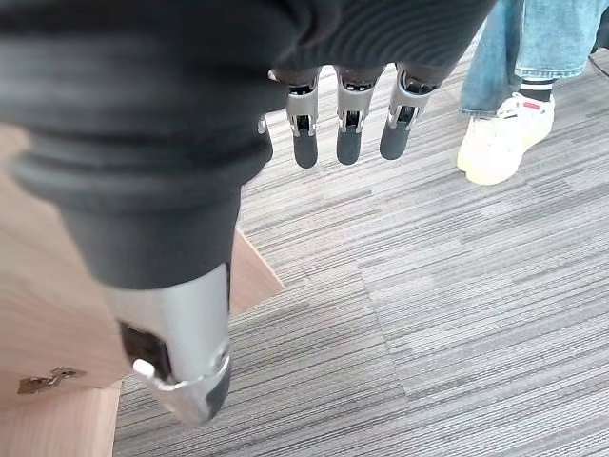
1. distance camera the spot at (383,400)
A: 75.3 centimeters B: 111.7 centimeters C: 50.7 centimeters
C: 50.7 centimeters
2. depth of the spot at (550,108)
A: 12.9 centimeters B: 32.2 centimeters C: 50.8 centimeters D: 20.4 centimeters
C: 50.8 centimeters
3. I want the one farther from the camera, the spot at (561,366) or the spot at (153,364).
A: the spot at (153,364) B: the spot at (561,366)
B: the spot at (561,366)
